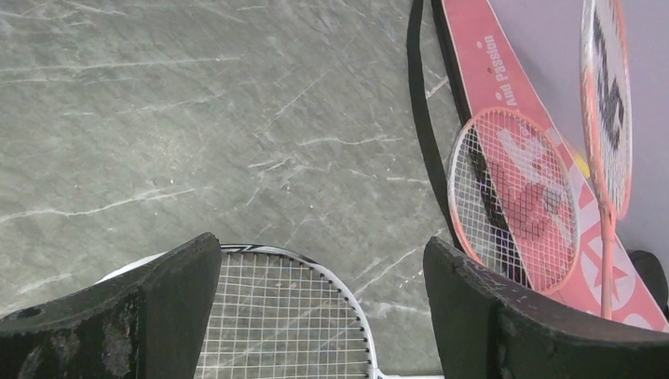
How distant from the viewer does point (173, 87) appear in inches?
12.70

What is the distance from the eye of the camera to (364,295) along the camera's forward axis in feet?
1.20

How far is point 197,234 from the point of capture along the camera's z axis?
30.2 centimetres

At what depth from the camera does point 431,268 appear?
0.13 meters

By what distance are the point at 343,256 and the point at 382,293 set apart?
54 mm

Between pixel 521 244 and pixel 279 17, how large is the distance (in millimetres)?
368

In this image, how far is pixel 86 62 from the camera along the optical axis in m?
0.29

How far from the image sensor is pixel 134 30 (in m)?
0.32

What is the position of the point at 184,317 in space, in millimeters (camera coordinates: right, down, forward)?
(-43, 37, 115)

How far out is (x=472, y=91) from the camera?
0.53 meters

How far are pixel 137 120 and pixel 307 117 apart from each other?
14.9 centimetres

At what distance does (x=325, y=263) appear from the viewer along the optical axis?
13.91 inches

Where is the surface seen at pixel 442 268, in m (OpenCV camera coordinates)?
(0.033, 0.024, 0.121)

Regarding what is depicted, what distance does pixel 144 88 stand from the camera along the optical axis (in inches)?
12.19

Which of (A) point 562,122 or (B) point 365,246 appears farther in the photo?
(A) point 562,122

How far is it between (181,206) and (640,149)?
0.63 metres

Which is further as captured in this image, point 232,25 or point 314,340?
point 232,25

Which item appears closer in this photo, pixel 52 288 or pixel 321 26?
pixel 52 288

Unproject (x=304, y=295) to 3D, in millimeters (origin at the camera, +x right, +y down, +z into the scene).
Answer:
(-25, 88, 333)

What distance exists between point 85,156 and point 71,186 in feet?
0.07

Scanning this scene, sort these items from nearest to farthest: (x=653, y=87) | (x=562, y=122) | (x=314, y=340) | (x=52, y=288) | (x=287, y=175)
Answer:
1. (x=52, y=288)
2. (x=314, y=340)
3. (x=287, y=175)
4. (x=653, y=87)
5. (x=562, y=122)

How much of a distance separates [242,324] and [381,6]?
15.57 inches

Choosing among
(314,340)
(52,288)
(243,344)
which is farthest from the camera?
(314,340)
